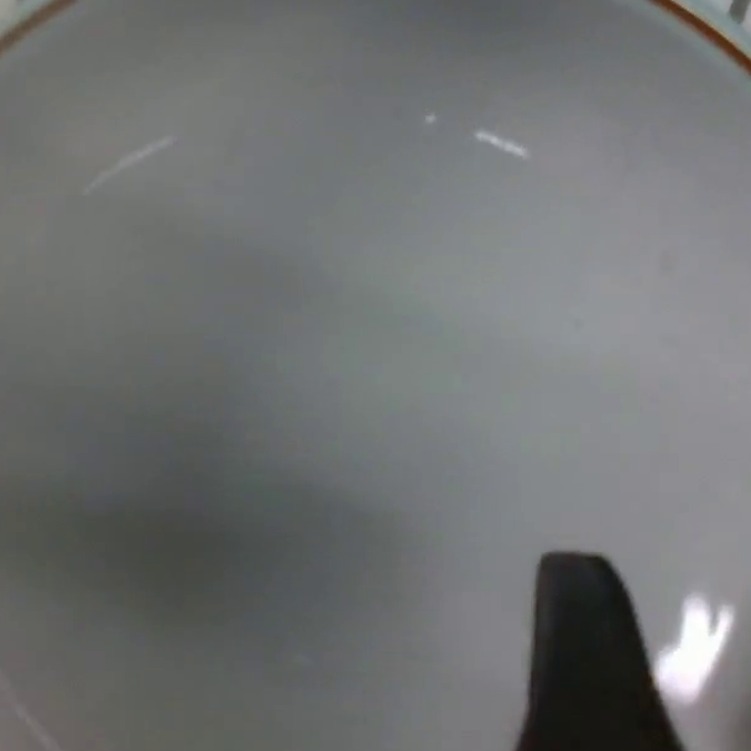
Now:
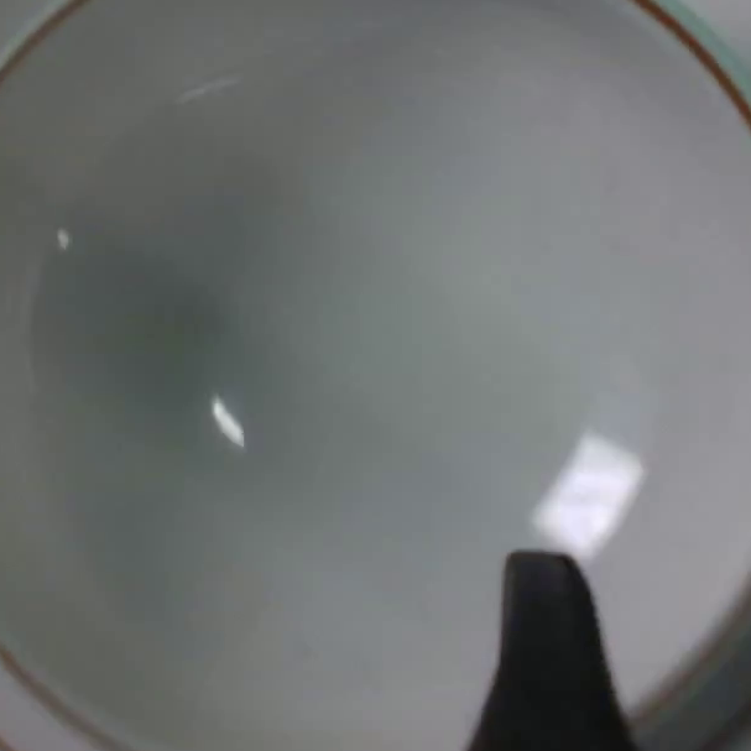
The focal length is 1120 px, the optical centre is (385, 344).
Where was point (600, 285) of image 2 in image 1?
out of view
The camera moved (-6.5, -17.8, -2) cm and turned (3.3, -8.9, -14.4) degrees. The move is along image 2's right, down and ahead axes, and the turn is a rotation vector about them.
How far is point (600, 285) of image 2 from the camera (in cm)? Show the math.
Match in image 1: out of view, so can't triangulate
Depth ≈ 18.8 cm
